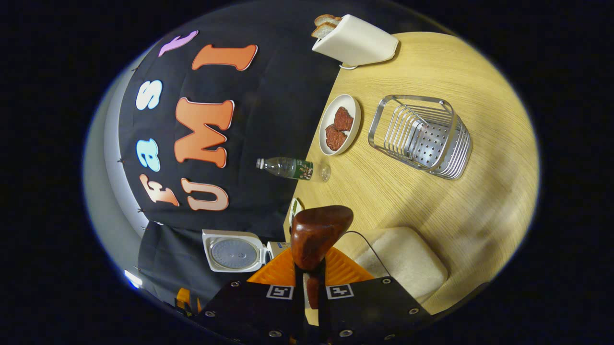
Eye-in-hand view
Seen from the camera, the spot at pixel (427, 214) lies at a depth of 16.8 cm.
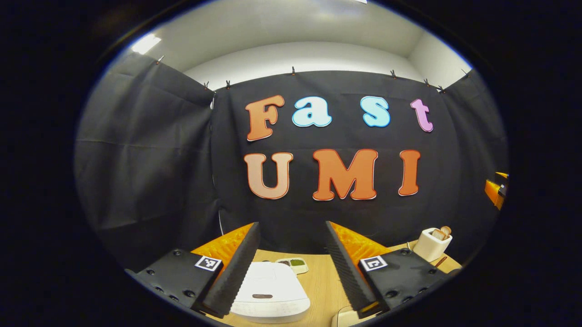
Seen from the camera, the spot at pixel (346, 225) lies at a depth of 73.1 cm.
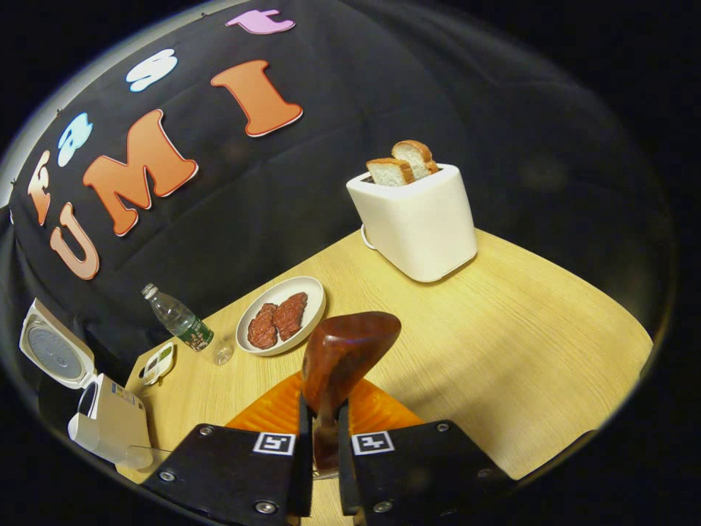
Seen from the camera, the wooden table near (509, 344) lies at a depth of 19.8 cm.
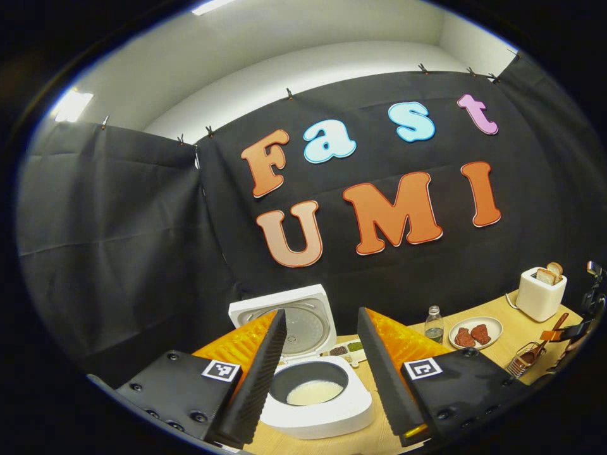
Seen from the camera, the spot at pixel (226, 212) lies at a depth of 106.3 cm.
